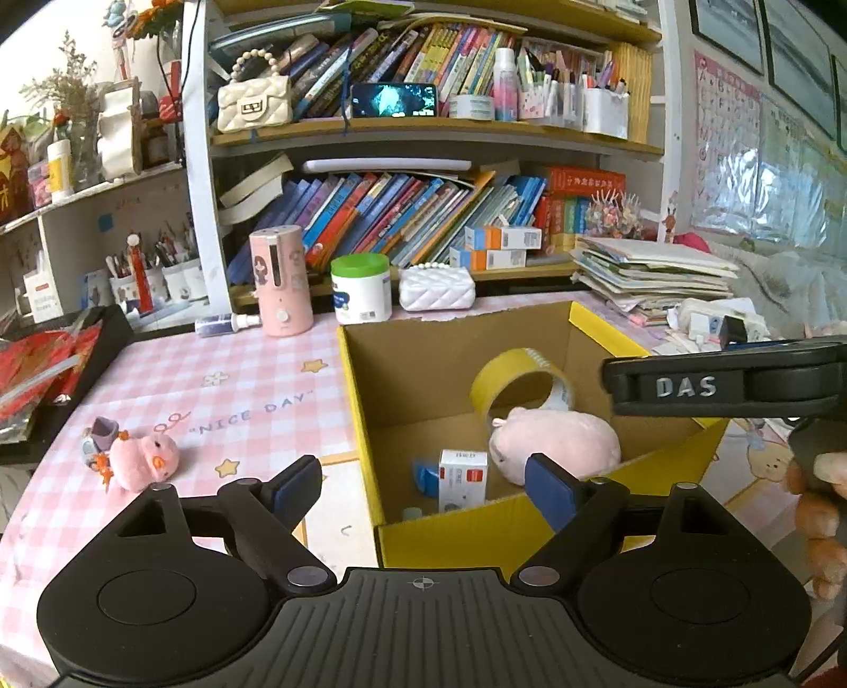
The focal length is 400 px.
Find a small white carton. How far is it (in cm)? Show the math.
Pixel: (461, 476)
Endpoints: (437, 480), (486, 481)
Size in the image = √((486 - 437)² + (481 - 480)²) = 49 px
Actual size ≈ 3.1 cm
Distance = focal length × actual size / size in the image = 400 × 3.1 / 49 = 25.3 cm
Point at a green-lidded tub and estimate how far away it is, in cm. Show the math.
Pixel: (361, 289)
Endpoints: (332, 290), (390, 285)
Size in the image = √((390 - 332)² + (290 - 285)²) = 58 px
Actual size ≈ 9.0 cm
Distance = focal length × actual size / size in the image = 400 × 9.0 / 58 = 62.1 cm
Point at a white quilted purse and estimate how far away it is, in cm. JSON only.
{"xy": [436, 286], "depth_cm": 63.6}
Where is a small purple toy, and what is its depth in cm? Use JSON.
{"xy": [97, 434], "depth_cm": 31.1}
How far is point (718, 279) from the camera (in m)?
0.59
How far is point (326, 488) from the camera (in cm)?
32.7
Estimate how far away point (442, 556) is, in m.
0.18
